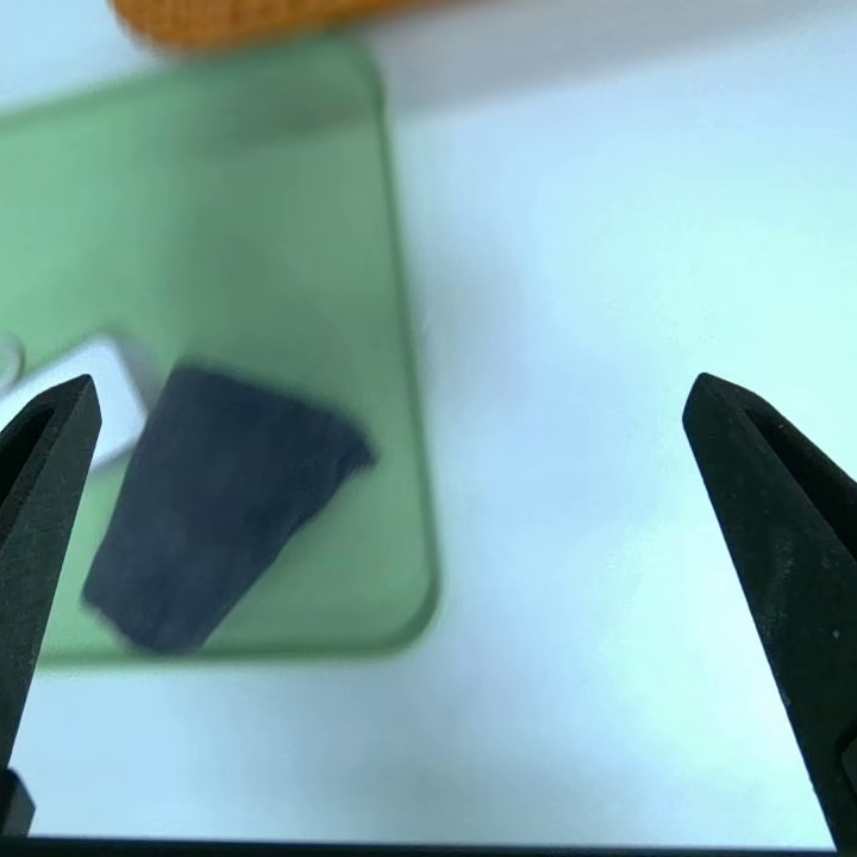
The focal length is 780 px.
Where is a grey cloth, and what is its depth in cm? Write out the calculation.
Position in the image: (245, 460)
Endpoints: (95, 607), (290, 398)
Size in pixels = sqrt((290 - 95)^2 + (607 - 398)^2) = 286 px
True size ≈ 11.7 cm
Depth = focal length * true size / size in pixels = 780 * 11.7 / 286 = 31.9 cm
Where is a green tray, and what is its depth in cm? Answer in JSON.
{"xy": [160, 212], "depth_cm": 35.5}
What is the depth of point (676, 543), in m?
0.300
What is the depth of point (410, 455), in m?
0.326
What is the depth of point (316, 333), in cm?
33.7
